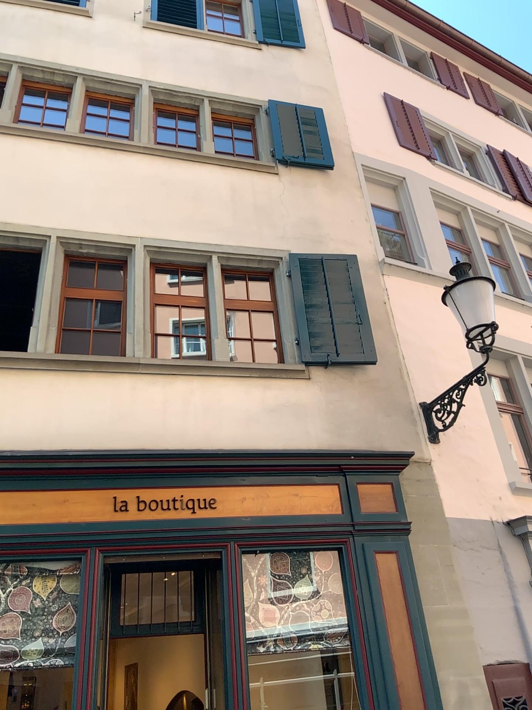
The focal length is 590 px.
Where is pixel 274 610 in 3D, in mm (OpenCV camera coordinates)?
(56, 1989, 4594)

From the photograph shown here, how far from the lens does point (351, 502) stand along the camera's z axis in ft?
16.3

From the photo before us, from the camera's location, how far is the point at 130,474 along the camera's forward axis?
4711 millimetres

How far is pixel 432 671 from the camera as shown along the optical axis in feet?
14.5

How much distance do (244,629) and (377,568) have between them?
3.76 ft

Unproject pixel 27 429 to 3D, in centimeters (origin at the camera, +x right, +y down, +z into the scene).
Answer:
(-190, 61, 472)

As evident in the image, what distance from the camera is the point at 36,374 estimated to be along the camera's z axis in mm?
4957

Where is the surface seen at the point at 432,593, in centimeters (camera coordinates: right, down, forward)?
(134, 195, 481)

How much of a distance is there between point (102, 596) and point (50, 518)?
27.1 inches

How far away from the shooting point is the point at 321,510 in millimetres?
4938

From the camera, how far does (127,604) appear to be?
4.41m

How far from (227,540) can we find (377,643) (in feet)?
4.42

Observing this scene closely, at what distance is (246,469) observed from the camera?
16.3 ft

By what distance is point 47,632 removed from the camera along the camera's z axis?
4184 millimetres

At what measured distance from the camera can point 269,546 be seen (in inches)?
186
